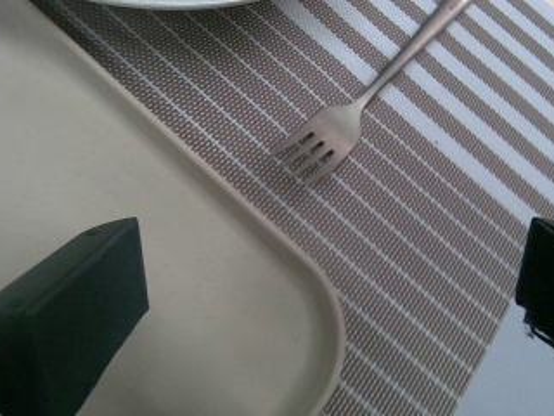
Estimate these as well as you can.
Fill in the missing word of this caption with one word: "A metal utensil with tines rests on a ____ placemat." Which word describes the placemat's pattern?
Striped

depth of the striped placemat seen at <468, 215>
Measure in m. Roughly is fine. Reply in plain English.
Estimated at 0.17 m.

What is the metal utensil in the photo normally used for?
It is used for picking up and eating food.

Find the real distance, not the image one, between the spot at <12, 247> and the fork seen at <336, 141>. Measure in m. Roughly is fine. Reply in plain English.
About 0.13 m.

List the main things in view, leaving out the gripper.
Fork, placemat, beige tray, edge of a dish

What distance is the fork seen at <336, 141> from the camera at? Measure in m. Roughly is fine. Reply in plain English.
I'd say 0.17 m.

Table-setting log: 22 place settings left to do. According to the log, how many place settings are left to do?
There are 22 place settings left to do.

